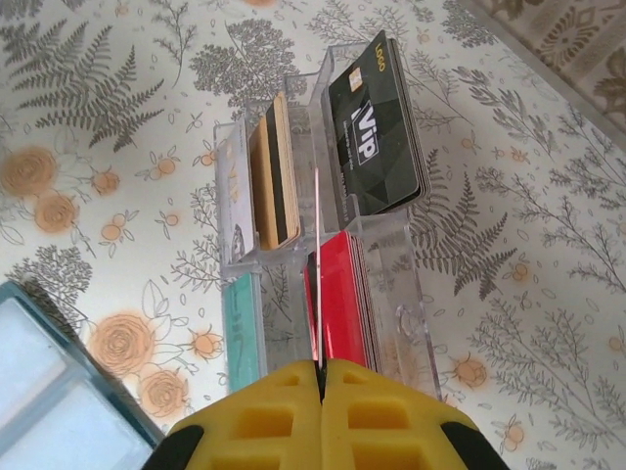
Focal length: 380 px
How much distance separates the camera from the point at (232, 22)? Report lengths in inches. 12.9 in.
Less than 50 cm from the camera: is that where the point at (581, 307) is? Yes.
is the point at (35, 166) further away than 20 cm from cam Yes.
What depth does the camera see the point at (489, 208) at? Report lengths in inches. 11.4 in.
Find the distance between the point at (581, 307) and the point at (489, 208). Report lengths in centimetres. 9.5 cm.
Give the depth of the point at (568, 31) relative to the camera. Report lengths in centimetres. 32.0 cm.
